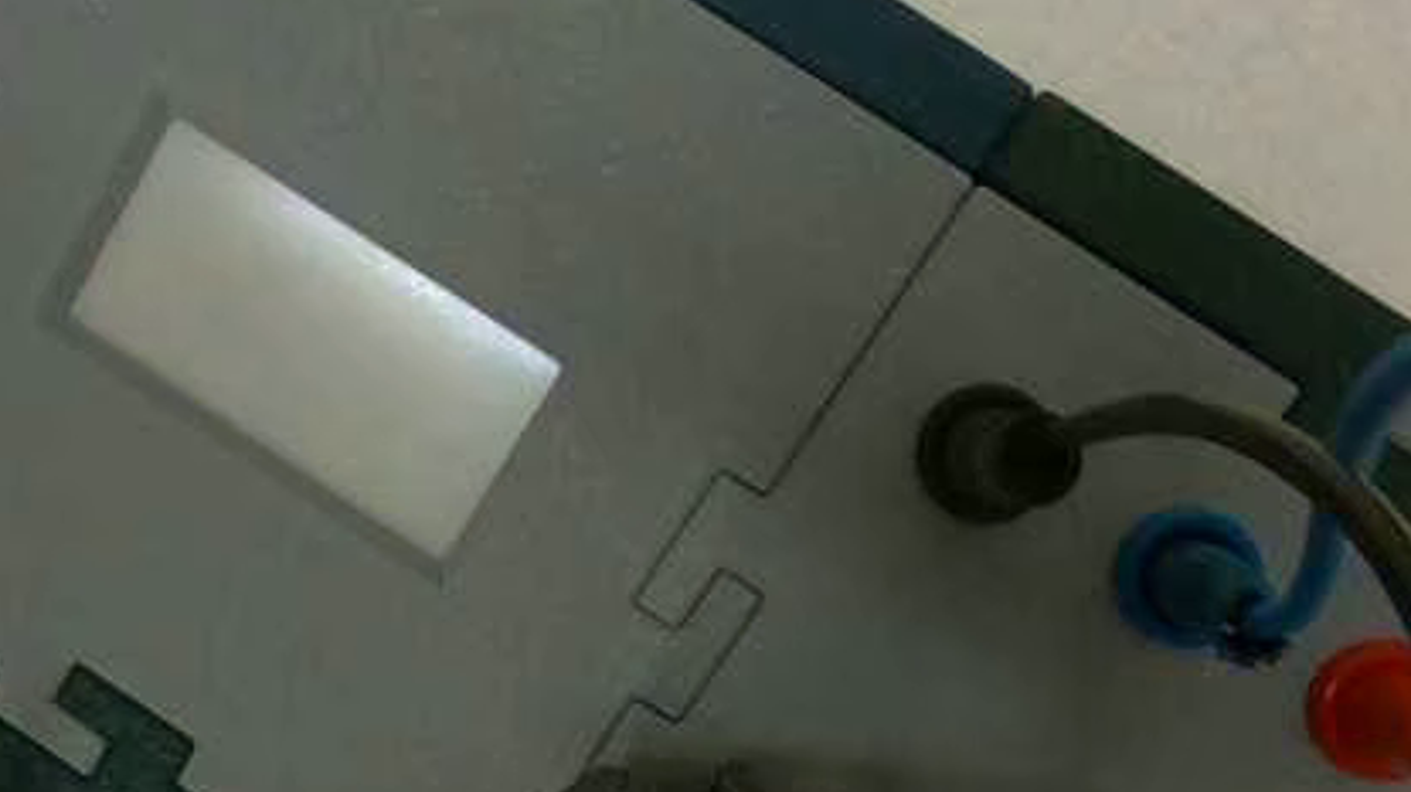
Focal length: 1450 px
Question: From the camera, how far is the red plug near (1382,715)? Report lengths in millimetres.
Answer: I'd say 138 mm.

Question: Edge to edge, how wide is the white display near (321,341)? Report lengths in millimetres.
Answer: Something like 24 mm.

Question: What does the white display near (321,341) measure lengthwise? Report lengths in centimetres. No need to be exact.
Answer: I make the white display near (321,341) about 5 cm.

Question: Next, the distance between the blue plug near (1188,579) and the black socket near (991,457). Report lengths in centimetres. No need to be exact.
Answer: Estimated: 2 cm.

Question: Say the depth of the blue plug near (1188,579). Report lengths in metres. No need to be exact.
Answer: Around 0.14 m.

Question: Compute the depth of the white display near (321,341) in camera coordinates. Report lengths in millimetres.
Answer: The camera is 152 mm from the white display near (321,341).

